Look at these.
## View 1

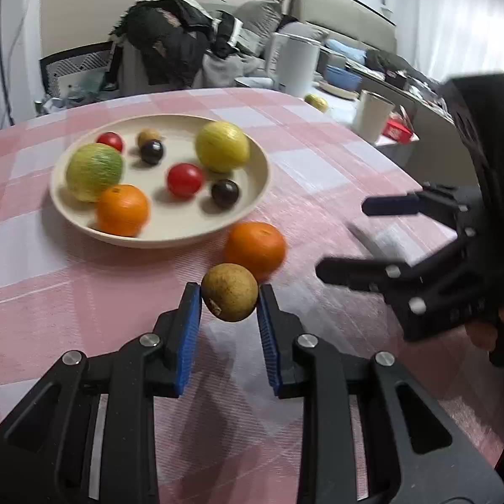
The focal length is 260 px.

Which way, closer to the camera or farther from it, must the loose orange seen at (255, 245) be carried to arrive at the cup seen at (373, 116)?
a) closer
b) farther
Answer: b) farther
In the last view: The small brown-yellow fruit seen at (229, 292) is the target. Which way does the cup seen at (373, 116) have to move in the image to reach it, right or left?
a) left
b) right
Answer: a) left
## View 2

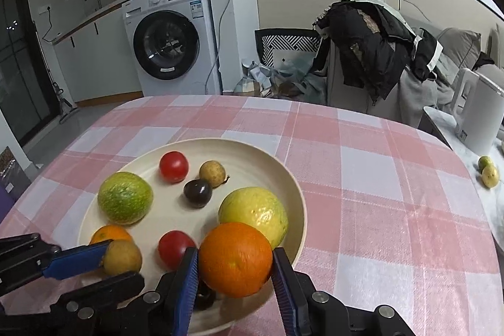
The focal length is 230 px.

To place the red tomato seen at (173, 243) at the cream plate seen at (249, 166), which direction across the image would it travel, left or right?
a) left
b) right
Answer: b) right
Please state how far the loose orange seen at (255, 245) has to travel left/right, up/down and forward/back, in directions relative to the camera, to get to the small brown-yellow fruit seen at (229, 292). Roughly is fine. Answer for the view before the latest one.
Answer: 2 cm to the left; 2 cm down; 5 cm back
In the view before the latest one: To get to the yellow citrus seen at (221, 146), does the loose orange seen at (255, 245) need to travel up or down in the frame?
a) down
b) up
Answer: b) up
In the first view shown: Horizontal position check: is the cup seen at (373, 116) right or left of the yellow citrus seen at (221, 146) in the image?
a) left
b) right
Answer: b) right
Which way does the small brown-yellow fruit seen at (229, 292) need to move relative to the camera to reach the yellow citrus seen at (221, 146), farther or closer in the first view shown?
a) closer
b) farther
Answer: b) farther
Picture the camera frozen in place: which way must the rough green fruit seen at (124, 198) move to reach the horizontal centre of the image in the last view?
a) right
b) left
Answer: a) right
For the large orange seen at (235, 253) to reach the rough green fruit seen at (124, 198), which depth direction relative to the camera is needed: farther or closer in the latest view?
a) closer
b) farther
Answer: b) farther
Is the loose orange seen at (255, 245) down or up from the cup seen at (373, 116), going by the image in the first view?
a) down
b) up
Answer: a) down
